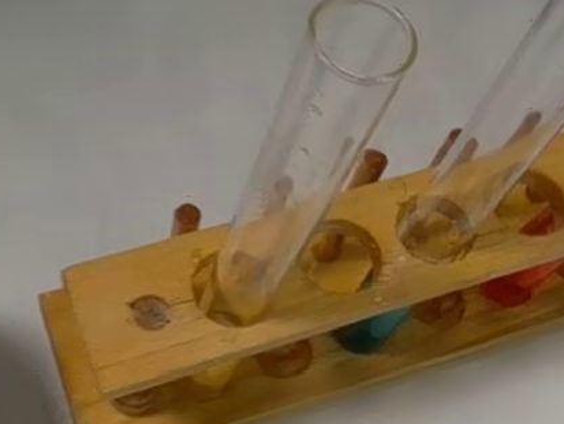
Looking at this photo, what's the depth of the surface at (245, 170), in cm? 35.5 centimetres
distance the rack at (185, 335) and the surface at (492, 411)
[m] 0.147 metres
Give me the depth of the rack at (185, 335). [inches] 8.7 inches
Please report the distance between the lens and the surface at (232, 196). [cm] 34.8 centimetres
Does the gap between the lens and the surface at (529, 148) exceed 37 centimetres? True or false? false
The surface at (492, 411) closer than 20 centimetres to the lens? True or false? false
